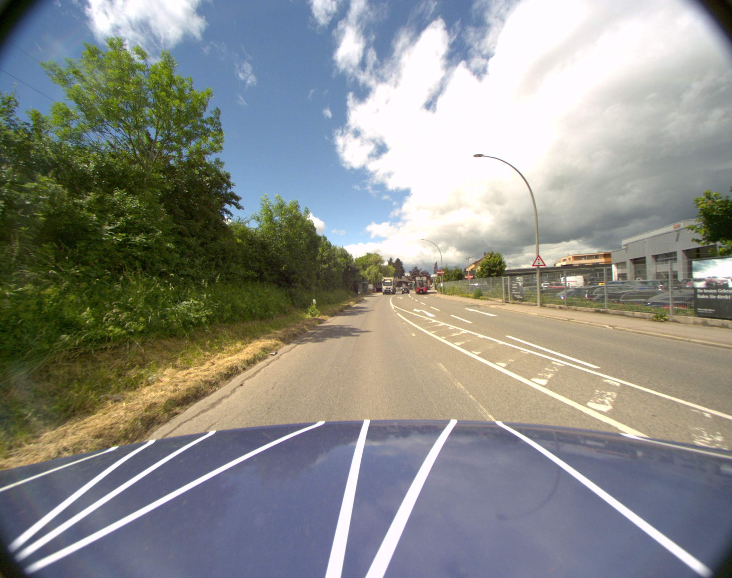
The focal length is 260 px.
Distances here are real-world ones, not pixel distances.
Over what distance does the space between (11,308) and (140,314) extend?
173cm

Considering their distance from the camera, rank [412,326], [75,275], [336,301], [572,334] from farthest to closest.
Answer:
[336,301], [412,326], [572,334], [75,275]

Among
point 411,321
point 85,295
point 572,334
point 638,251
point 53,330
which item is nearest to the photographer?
point 53,330

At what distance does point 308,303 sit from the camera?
16.5 meters

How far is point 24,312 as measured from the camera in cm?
371

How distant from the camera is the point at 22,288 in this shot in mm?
4050

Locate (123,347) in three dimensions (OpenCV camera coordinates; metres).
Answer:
(-4.39, 1.01, 4.63)

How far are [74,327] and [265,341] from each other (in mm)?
4127

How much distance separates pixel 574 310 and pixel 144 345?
17.2m

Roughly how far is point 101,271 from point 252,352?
358cm

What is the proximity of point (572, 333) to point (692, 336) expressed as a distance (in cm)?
271

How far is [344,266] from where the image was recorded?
43515 millimetres

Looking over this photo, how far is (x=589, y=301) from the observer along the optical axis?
40.3 feet

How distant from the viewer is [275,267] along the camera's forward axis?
1518 cm

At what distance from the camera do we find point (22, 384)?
10.5ft

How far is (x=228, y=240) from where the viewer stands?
37.8ft

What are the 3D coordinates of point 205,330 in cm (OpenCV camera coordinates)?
(-433, 102, 687)

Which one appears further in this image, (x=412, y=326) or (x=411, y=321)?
(x=411, y=321)

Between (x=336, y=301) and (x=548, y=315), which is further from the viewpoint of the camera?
(x=336, y=301)

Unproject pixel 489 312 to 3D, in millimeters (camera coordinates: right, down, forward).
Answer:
(7634, 1250, 16043)

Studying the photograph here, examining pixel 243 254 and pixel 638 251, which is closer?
pixel 243 254

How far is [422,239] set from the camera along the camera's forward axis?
46992 mm

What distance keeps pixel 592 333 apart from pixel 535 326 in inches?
73.5
